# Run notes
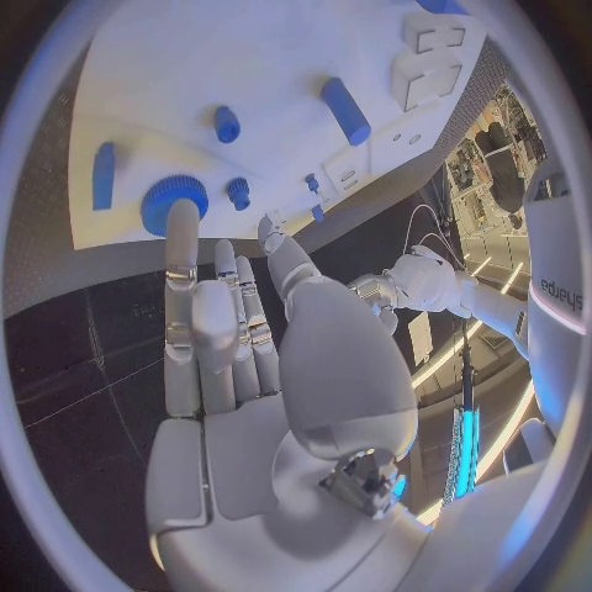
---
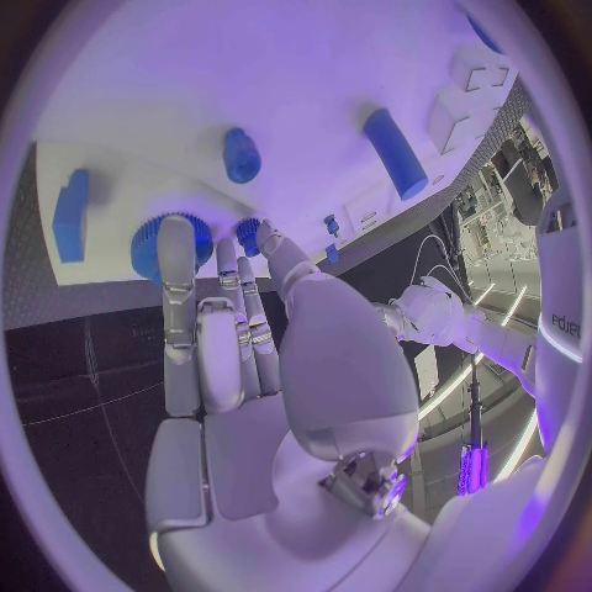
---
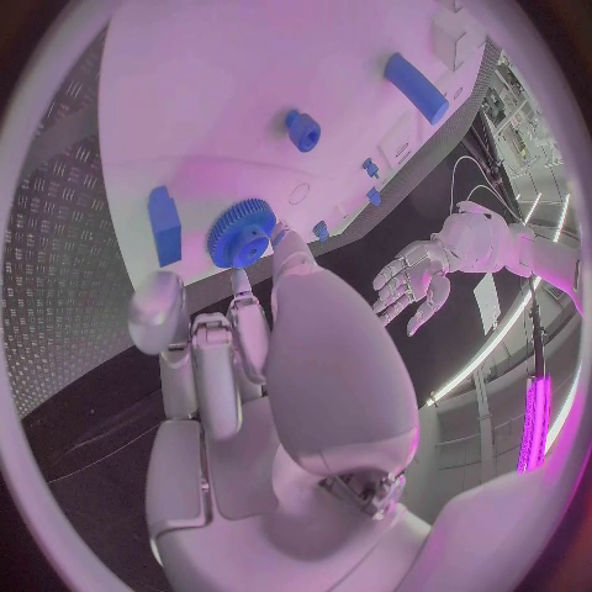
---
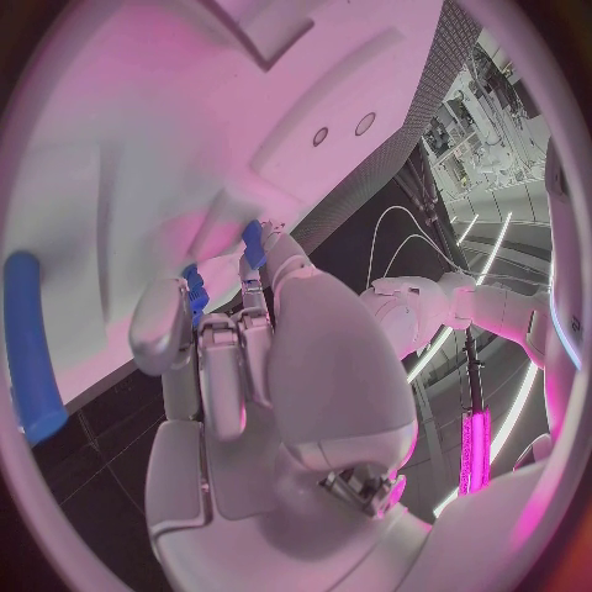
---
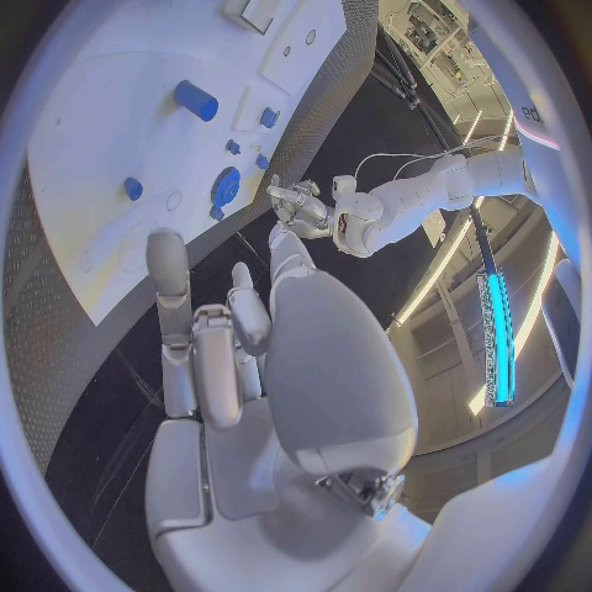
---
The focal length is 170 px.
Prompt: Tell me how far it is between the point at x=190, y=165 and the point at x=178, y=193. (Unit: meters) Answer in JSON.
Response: {"estimate_m": 0.032}

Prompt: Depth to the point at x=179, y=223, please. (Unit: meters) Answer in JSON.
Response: {"estimate_m": 0.203}

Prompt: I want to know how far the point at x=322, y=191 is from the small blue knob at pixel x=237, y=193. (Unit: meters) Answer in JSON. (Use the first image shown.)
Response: {"estimate_m": 0.160}

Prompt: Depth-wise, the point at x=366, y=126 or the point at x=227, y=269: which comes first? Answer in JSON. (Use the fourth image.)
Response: {"estimate": "point at x=366, y=126"}

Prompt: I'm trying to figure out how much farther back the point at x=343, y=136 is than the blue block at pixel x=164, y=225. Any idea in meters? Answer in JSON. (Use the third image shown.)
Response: {"estimate_m": 0.045}

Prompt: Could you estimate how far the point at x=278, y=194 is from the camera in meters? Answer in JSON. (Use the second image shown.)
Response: {"estimate_m": 0.100}

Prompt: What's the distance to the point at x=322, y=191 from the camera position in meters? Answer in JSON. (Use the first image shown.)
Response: {"estimate_m": 0.250}

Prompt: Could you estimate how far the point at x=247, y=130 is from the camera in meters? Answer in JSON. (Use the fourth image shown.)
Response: {"estimate_m": 0.063}

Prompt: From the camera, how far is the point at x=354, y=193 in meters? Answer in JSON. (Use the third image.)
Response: {"estimate_m": 0.222}

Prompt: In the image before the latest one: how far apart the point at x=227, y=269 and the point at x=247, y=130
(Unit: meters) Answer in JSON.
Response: {"estimate_m": 0.147}

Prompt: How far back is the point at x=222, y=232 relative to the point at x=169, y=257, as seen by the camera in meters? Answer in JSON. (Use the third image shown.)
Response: {"estimate_m": 0.039}

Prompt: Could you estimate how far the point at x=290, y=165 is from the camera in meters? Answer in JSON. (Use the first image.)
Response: {"estimate_m": 0.161}

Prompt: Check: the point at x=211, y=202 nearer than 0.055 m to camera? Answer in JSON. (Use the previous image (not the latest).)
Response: {"estimate": false}

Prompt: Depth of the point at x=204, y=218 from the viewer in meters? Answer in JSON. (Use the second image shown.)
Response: {"estimate_m": 0.100}

